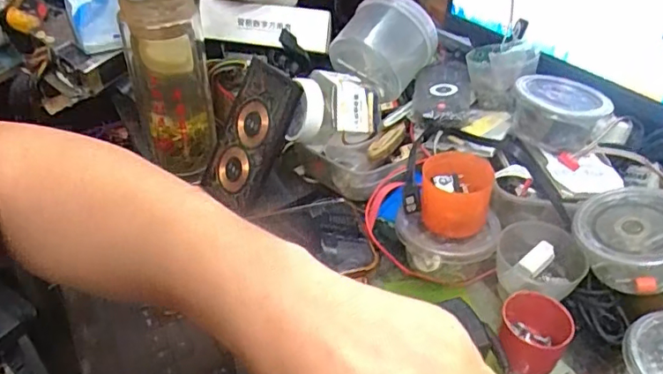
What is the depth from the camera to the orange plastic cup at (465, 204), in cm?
41.2
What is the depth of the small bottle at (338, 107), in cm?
46.6
